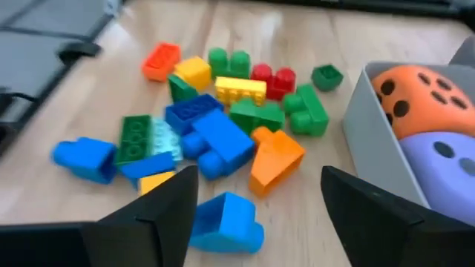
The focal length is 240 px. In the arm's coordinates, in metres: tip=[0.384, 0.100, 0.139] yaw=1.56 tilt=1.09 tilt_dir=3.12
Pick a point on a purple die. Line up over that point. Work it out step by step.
Purple die: at (439, 151)
Spot straight below the gripper: (250, 242)
Offset right in the image ≈ 0.151 m
Offset up in the image ≈ 0.058 m
Image right, in the arm's axes = (cos(yaw), sin(yaw)) = (cos(1.56), sin(1.56)) = (0.011, 1.000)
Image up, in the arm's axes = (-sin(yaw), cos(yaw)) = (-1.000, 0.011)
Move = offset right × image right + offset up × image up = 0.151 × (0.011, 1.000) + 0.058 × (-1.000, 0.011) = (-0.056, 0.152) m
Target = tip + move = (0.384, 0.100) + (-0.056, 0.152) = (0.328, 0.252) m
Length of the move = √((-0.056)² + 0.152²) = 0.162 m
Lined up to begin with (within 0.02 m)? 0.162 ≥ 0.02, so no
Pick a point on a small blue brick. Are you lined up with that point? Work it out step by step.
Small blue brick: at (228, 233)
Spot straight below the gripper: (250, 242)
Offset right in the image ≈ -0.017 m
Offset up in the image ≈ 0.000 m
Image right, in the arm's axes = (cos(yaw), sin(yaw)) = (cos(1.56), sin(1.56)) = (0.011, 1.000)
Image up, in the arm's axes = (-sin(yaw), cos(yaw)) = (-1.000, 0.011)
Move = offset right × image right + offset up × image up = -0.017 × (0.011, 1.000) + 0.000 × (-1.000, 0.011) = (0.000, -0.017) m
Target = tip + move = (0.384, 0.100) + (0.000, -0.017) = (0.384, 0.083) m
Length of the move = √(0.000² + (-0.017)²) = 0.017 m
Lined up (within 0.02 m)? 0.017 < 0.02, so yes
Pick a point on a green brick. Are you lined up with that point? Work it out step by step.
Green brick: at (304, 108)
Spot straight below the gripper: (250, 242)
Offset right in the image ≈ 0.072 m
Offset up in the image ≈ 0.162 m
Image right, in the arm's axes = (cos(yaw), sin(yaw)) = (cos(1.56), sin(1.56)) = (0.011, 1.000)
Image up, in the arm's axes = (-sin(yaw), cos(yaw)) = (-1.000, 0.011)
Move = offset right × image right + offset up × image up = 0.072 × (0.011, 1.000) + 0.162 × (-1.000, 0.011) = (-0.161, 0.074) m
Target = tip + move = (0.384, 0.100) + (-0.161, 0.074) = (0.223, 0.174) m
Length of the move = √((-0.161)² + 0.074²) = 0.177 m
Lined up (within 0.02 m)? 0.177 ≥ 0.02, so no
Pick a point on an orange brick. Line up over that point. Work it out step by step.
Orange brick: at (280, 152)
Spot straight below the gripper: (250, 242)
Offset right in the image ≈ 0.034 m
Offset up in the image ≈ 0.090 m
Image right, in the arm's axes = (cos(yaw), sin(yaw)) = (cos(1.56), sin(1.56)) = (0.011, 1.000)
Image up, in the arm's axes = (-sin(yaw), cos(yaw)) = (-1.000, 0.011)
Move = offset right × image right + offset up × image up = 0.034 × (0.011, 1.000) + 0.090 × (-1.000, 0.011) = (-0.090, 0.035) m
Target = tip + move = (0.384, 0.100) + (-0.090, 0.035) = (0.294, 0.135) m
Length of the move = √((-0.090)² + 0.035²) = 0.097 m
Lined up to begin with (within 0.02 m)? 0.097 ≥ 0.02, so no
